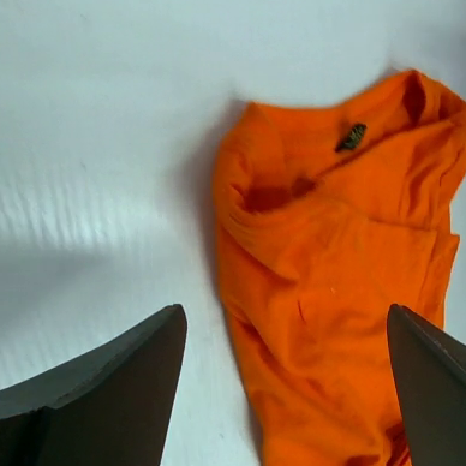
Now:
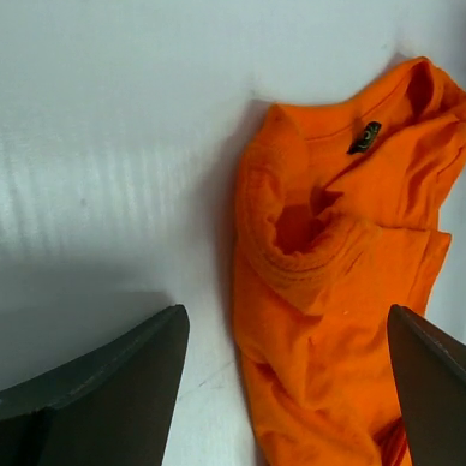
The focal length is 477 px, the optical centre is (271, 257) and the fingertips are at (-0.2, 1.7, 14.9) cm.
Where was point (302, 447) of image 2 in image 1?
[291, 410]
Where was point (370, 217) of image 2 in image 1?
[364, 212]
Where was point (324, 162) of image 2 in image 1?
[308, 157]
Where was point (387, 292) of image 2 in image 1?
[391, 287]
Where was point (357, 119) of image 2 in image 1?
[344, 122]
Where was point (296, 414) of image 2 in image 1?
[283, 377]
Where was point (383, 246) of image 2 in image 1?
[382, 241]
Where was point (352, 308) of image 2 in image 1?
[346, 291]
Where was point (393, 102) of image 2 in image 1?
[386, 110]
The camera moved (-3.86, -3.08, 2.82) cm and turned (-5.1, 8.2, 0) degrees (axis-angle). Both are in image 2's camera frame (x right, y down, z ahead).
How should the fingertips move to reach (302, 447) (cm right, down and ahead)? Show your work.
Match in image 1: (291, 410)
Lens distortion: small
With the camera's turn undone = (291, 410) rotated by (5.1, -8.2, 0) degrees = (223, 365)
Parallax in y = 365 − 447 = -82 px
Pixels from centre = 365 − 257 = 108 px
Depth = (focal length × move down − pixels from centre × move ahead) ÷ parallax = (477 × (-3.08) − 108 × 2.82) ÷ (-82) = (-1469.16 − 304.56) ÷ (-82) = -1773.72 ÷ (-82) = 21.6 cm
Right of the camera = (x − centre x) × depth ÷ focal length = (302 − 271) × 21.6 ÷ 477 = 1.4 cm
Down from the camera = (y − centre y) × depth ÷ focal length = (447 − 257) × 21.6 ÷ 477 = 8.6 cm
Offset = (right, down, depth) − fingertips = (1.4, 8.6, 21.6) − (-0.2, 1.7, 14.9) = (1.6, 6.9, 6.7) cm
If I closed now, would that point be between the fingertips? no
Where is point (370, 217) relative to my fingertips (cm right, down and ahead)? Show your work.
Match in image 1: (364, 212)
Lens distortion: small
With the camera's turn undone = (364, 212) rotated by (5.1, -8.2, 0) degrees = (295, 170)
Parallax in x = 295 − 370 = -75 px
Pixels from centre = 295 − 271 = 24 px
Depth = (focal length × move right − pixels from centre × move ahead) ÷ parallax = (477 × (-3.86) − 24 × 2.82) ÷ (-75) = (-1841.22 − 67.68) ÷ (-75) = -1908.9 ÷ (-75) = 25.5 cm
Right of the camera = (x − centre x) × depth ÷ focal length = (370 − 271) × 25.5 ÷ 477 = 5.3 cm
Down from the camera = (y − centre y) × depth ÷ focal length = (217 − 257) × 25.5 ÷ 477 = -2.1 cm
Offset = (right, down, depth) − fingertips = (5.3, -2.1, 25.5) − (-0.2, 1.7, 14.9) = (5.5, -3.8, 10.6) cm
If I closed now, would that point be between the fingertips? no
